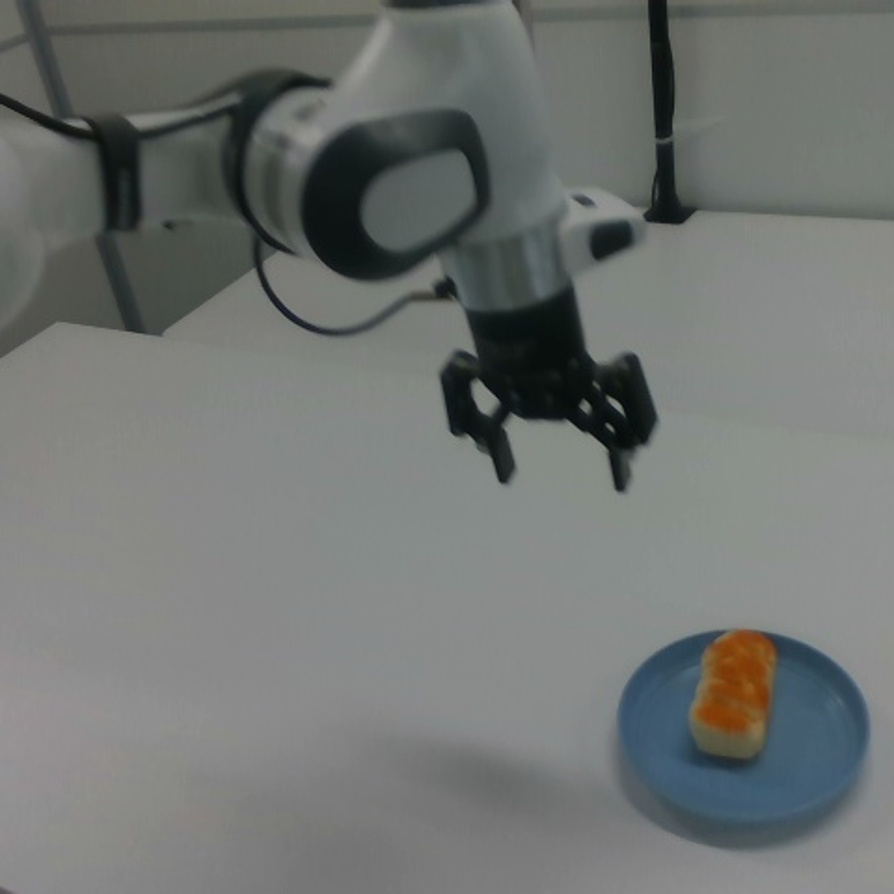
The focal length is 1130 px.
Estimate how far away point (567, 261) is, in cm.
70.0
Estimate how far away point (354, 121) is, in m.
0.601
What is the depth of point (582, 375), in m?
0.754
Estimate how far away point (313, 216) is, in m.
0.601
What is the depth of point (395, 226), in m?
0.611
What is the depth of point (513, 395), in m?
0.775
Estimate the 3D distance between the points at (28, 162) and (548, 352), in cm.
32.7
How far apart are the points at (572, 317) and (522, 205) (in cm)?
9.5
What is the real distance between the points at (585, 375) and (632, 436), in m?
0.054
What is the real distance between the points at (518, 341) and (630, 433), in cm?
10.6
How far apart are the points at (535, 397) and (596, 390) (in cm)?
4.4
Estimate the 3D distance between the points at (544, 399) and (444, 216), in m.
0.182
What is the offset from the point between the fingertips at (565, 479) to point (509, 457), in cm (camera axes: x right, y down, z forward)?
-4.1, -1.6, 1.2
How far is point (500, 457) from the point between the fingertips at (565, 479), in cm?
5.1
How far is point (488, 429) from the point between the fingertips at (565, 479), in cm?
7.0
